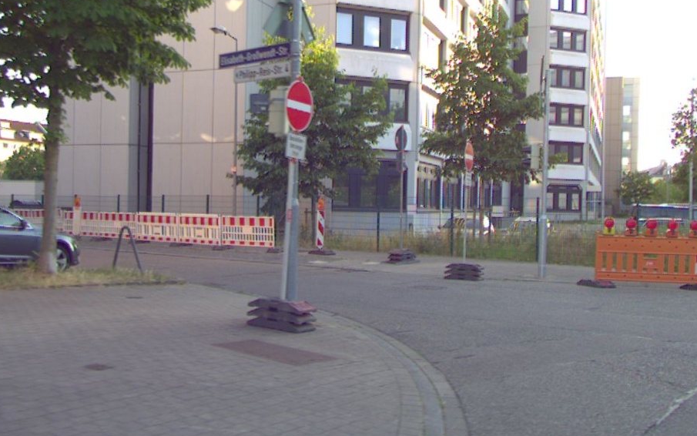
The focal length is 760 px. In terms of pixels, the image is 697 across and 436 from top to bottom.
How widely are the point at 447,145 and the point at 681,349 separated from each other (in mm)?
16342

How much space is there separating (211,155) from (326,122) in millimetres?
7224

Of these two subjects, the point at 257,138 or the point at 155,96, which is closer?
the point at 257,138

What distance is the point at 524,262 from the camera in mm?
19842

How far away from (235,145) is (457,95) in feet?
26.4

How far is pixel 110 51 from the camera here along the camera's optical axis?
12.7 meters

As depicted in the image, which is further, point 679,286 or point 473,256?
point 473,256

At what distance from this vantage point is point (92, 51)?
12461mm

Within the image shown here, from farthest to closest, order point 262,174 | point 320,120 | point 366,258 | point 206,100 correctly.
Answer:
1. point 206,100
2. point 320,120
3. point 262,174
4. point 366,258

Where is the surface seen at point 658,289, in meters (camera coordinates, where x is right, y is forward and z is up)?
(5.75, 15.14, -1.28)

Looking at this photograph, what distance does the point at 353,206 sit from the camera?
35.3 metres

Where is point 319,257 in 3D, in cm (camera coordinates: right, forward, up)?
(-83, 2083, -104)

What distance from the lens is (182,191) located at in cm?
3402

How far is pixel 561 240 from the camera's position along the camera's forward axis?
73.6 ft

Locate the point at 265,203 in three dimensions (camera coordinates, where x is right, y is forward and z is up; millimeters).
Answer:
(-3272, 29340, 542)

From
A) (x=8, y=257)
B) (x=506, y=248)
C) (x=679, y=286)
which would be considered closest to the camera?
(x=8, y=257)

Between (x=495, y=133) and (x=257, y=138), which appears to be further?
(x=257, y=138)

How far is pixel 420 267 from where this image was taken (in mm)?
18699

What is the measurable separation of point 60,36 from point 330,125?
16.9 m

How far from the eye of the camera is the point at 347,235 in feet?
95.7

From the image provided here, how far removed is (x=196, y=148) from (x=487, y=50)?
14695 millimetres

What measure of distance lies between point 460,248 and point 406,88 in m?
14.2

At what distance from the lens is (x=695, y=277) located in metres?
16.4
